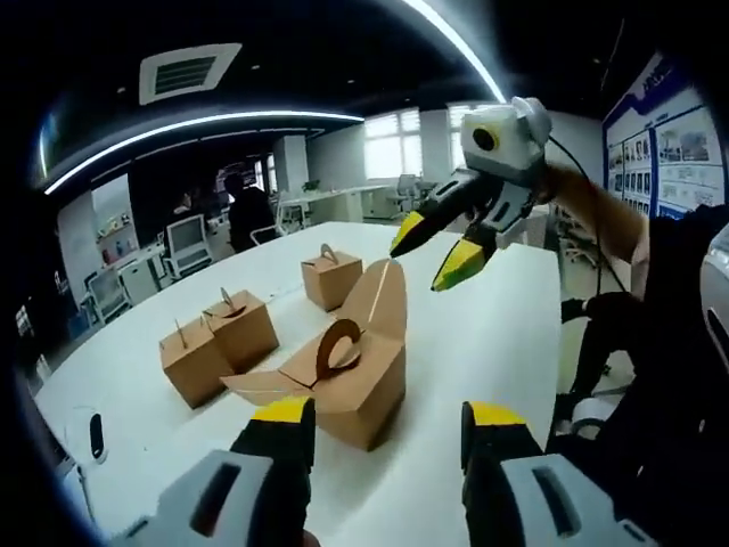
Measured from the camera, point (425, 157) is 424 cm away.
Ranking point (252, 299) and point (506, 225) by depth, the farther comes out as point (252, 299).
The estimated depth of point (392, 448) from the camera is 21 cm.
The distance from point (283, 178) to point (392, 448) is 629 cm.
